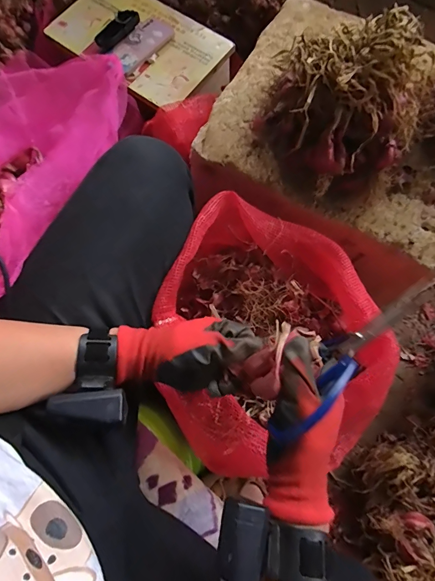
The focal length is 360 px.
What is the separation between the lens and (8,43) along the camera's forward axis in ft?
2.666

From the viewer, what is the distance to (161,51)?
76.3cm

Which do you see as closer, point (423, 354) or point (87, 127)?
point (87, 127)

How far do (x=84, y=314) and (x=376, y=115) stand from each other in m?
0.416

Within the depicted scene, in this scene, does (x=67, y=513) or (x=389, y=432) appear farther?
(x=389, y=432)

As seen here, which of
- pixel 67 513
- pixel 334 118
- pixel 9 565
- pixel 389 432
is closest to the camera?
pixel 9 565

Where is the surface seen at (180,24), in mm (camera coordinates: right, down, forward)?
(-86, -616, 785)

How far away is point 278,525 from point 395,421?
0.558 metres

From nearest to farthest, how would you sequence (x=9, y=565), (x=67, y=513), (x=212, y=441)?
(x=9, y=565) → (x=67, y=513) → (x=212, y=441)

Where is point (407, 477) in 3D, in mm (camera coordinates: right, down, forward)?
(310, 303, 603)

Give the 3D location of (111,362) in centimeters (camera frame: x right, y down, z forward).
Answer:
(-10.4, 7.0, 35.3)

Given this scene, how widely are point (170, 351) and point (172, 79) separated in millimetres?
646

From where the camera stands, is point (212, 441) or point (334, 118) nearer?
point (334, 118)

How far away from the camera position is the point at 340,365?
1.078 feet

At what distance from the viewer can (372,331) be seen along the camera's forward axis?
1.112ft

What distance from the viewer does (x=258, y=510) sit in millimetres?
293

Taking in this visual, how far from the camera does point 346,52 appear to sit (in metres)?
0.420

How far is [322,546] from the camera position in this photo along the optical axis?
0.291m

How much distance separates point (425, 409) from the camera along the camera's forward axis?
742mm

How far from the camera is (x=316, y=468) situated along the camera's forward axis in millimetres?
310

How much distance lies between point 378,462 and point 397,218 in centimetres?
42.7

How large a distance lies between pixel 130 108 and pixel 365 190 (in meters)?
0.541

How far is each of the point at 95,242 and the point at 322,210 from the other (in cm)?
33.8
